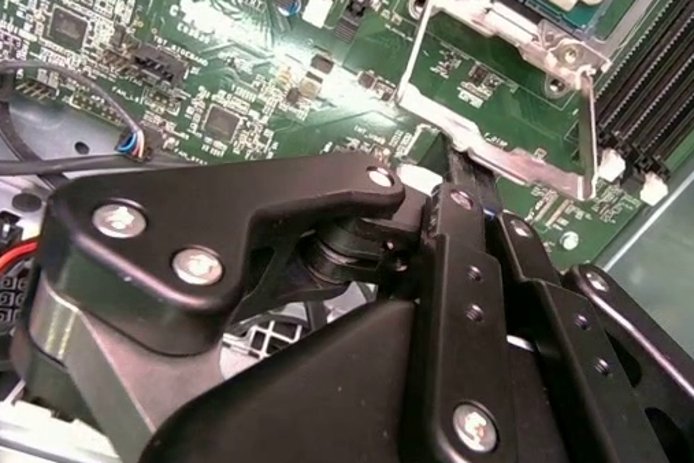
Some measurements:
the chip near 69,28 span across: 1.2 cm
